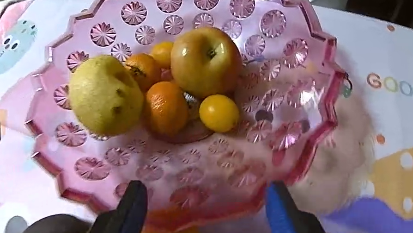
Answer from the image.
Would the apple at <206, 62> make it through a 8 cm-wide passage? Answer: Yes.
Calculate the distance from the apple at <206, 62> to the yellow pear at <106, 96>. In cm, please. Round it. Answer: About 9 cm.
